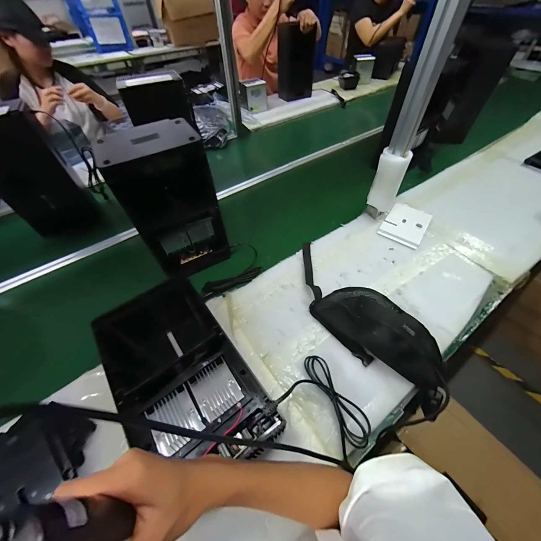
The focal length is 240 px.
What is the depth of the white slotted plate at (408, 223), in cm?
77.8
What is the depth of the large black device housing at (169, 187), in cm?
61.3
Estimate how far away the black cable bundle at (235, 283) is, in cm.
67.2
